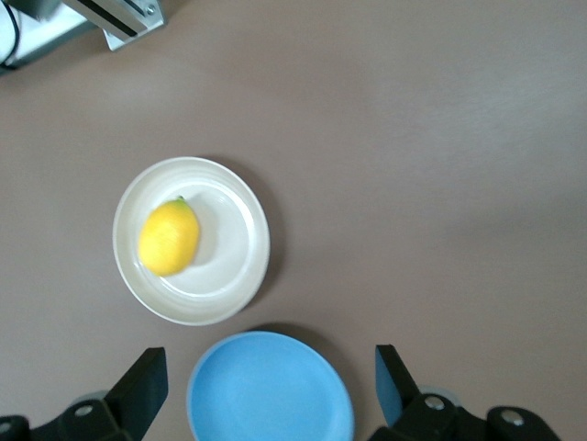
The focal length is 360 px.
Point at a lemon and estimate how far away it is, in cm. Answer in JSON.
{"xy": [170, 233], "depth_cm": 37.8}
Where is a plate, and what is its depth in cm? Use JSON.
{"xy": [225, 275], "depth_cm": 42.6}
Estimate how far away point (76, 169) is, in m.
0.465
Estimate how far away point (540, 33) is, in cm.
35.0
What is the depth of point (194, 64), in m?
0.423
